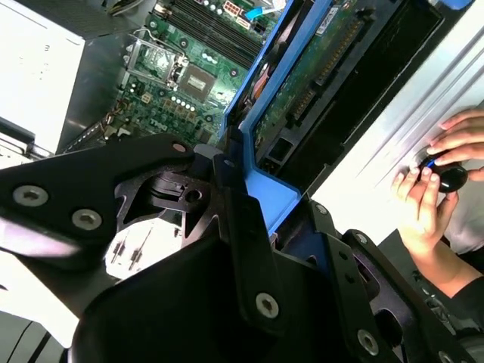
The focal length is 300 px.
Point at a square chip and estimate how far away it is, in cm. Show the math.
Location: (197, 82)
Endpoints: (183, 75), (210, 89)
Apparent size = sqrt((210 - 183)**2 + (89 - 75)**2) = 30 px
Physical size ~ 4.2 cm
Distance = focal length * physical size / apparent size = 300 * 4.2 / 30 = 42.0 cm
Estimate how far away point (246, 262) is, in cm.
7.3
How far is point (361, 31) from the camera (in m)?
0.109
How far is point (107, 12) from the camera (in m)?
0.361
